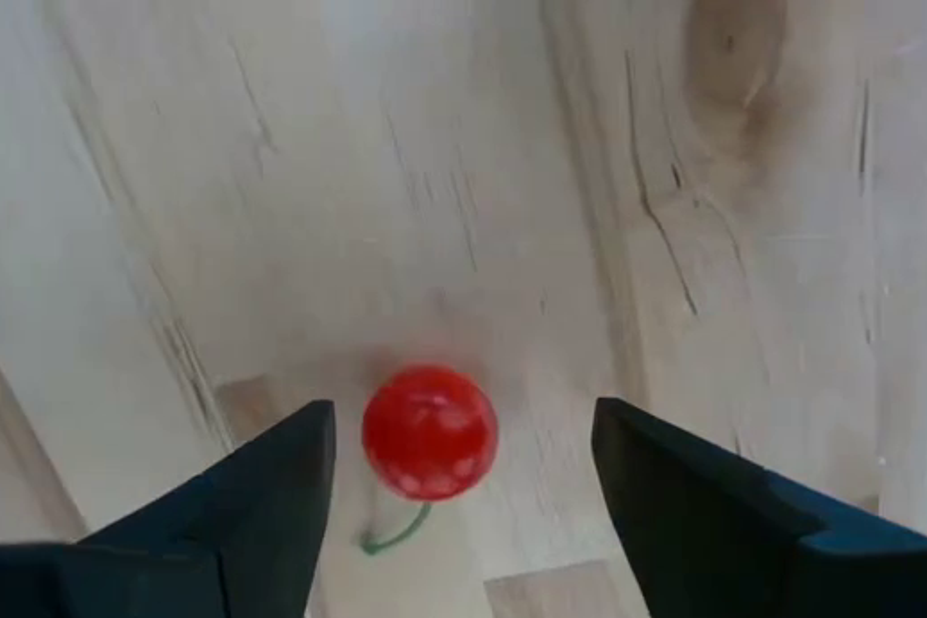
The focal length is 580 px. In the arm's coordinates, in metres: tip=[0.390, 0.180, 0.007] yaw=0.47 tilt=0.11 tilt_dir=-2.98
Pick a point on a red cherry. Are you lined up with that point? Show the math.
Red cherry: at (428, 420)
Spot straight below the gripper: (473, 423)
Gap right in the picture ≈ -0.008 m
Gap up in the picture ≈ 0.003 m
Picture right, in the arm's axes = (cos(yaw), sin(yaw)) = (cos(0.47), sin(0.47)) = (0.892, 0.453)
Picture up, in the arm's axes = (-sin(yaw), cos(yaw)) = (-0.453, 0.892)
Move = gap right × picture right + gap up × picture up = -0.008 × (0.892, 0.453) + 0.003 × (-0.453, 0.892) = (-0.008, -0.001) m
Target = tip + move = (0.390, 0.180) + (-0.008, -0.001) = (0.382, 0.179) m
Length of the move = √((-0.008)² + (-0.001)²) = 0.008 m
Lined up (within 0.02 m)? 0.008 < 0.02, so yes
